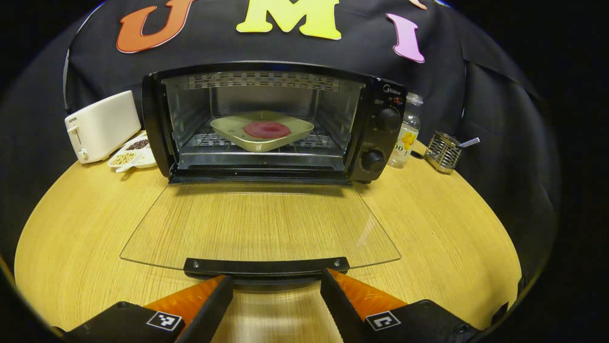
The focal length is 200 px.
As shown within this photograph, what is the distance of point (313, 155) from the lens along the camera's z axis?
277 millimetres

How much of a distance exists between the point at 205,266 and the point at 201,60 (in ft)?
1.856

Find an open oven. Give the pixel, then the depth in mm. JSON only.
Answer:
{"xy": [272, 122], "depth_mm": 324}

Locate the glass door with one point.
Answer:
(260, 229)

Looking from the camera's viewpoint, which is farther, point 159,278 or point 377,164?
point 377,164

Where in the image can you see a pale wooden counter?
(75, 238)

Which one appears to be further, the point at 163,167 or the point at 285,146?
the point at 285,146

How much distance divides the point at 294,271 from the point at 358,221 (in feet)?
0.404

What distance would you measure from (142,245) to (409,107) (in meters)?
0.483

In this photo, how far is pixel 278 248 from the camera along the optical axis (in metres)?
0.183

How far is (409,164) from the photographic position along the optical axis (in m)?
0.409

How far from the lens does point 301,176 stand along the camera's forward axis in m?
0.268

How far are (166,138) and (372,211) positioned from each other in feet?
0.978

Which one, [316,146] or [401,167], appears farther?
[401,167]

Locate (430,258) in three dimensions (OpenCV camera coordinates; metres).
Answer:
(0.170, 0.118, 0.188)

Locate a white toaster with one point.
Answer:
(102, 125)

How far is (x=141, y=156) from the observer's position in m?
0.273

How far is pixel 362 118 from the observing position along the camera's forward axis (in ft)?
0.740

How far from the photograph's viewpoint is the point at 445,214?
10.69 inches

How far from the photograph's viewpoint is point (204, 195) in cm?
23.4

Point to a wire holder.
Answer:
(442,152)

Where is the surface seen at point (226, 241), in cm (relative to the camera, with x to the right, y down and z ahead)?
(-8.1, 8.2, 17.9)

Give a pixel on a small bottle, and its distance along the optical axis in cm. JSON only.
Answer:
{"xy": [407, 141], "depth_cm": 34.4}
